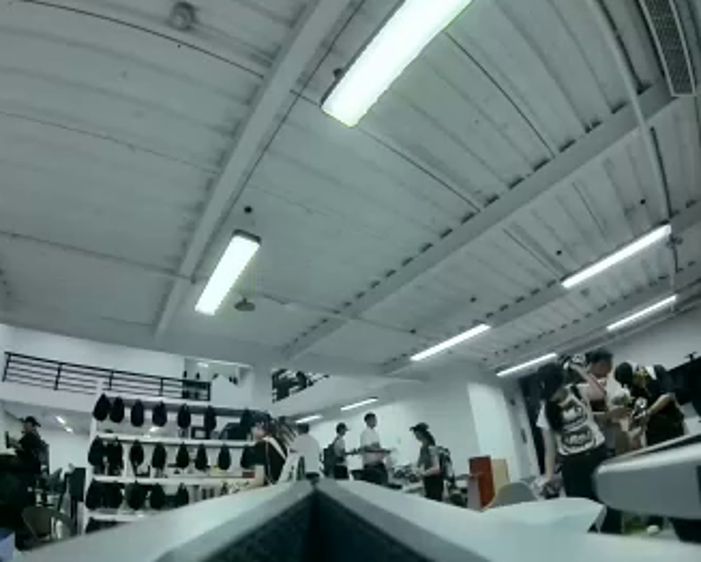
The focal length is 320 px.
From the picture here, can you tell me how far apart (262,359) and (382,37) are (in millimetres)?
4024

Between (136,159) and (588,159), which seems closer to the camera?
(136,159)

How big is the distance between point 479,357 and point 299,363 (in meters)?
3.227

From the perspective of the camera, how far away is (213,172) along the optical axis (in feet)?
6.536

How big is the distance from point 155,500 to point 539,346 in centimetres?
597.3

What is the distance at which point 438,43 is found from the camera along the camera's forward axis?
60.33 inches

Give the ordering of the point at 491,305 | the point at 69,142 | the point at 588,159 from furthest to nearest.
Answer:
the point at 491,305, the point at 588,159, the point at 69,142

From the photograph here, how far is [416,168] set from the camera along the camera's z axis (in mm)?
2233

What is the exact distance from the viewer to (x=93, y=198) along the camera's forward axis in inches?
75.09

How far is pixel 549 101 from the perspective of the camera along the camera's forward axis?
1.845m

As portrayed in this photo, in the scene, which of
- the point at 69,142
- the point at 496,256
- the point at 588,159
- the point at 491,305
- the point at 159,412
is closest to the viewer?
the point at 69,142

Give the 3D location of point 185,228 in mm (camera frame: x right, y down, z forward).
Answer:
(-1285, -443, 2363)

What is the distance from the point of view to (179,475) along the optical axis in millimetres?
2523

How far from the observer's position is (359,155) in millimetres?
2085

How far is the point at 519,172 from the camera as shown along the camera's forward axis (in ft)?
7.703

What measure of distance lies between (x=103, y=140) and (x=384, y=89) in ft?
5.374

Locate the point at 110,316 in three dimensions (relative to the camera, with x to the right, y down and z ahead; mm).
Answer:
(-2854, 356, 3240)

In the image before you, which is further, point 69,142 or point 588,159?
point 588,159

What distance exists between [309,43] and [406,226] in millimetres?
1657

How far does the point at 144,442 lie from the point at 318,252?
96.71 inches

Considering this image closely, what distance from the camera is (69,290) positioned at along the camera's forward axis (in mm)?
2695

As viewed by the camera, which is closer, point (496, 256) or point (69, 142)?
point (69, 142)

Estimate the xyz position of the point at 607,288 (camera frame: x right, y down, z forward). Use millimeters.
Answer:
(3664, 7, 4087)
